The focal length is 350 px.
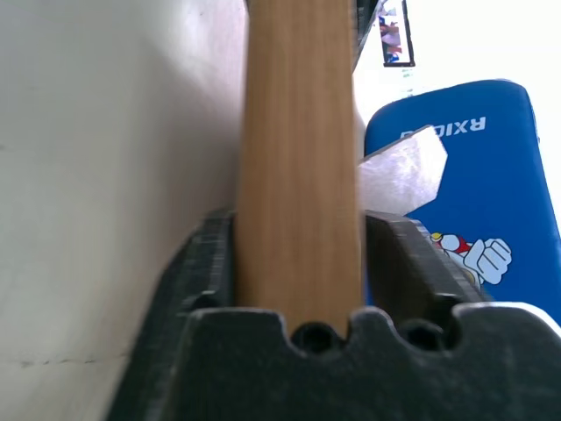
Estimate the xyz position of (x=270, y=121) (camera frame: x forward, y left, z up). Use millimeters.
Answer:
(89, 1, 23)

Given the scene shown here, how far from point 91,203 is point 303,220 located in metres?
0.058

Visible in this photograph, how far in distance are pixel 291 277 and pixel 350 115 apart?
45 millimetres

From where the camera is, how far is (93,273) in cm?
9.1

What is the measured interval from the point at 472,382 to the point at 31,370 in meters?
0.089

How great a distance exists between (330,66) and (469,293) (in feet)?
0.213

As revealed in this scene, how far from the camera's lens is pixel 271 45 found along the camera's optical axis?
0.308 feet

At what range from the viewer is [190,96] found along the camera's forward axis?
0.439ft

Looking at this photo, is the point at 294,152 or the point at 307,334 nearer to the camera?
the point at 307,334

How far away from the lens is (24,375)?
7.6cm

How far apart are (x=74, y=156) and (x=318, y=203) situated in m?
0.065

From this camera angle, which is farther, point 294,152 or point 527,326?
point 294,152

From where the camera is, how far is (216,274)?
70mm

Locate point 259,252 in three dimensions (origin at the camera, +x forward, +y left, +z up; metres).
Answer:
(0.080, 0.004, -0.010)

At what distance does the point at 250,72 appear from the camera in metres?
0.098

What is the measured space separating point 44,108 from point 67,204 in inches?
0.97

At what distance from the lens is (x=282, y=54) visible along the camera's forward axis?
93mm

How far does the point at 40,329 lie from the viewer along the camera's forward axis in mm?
79

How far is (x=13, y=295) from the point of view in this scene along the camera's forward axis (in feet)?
0.248

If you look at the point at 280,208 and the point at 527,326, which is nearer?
the point at 527,326

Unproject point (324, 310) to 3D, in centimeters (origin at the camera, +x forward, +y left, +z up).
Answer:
(7.1, -1.0, -2.1)
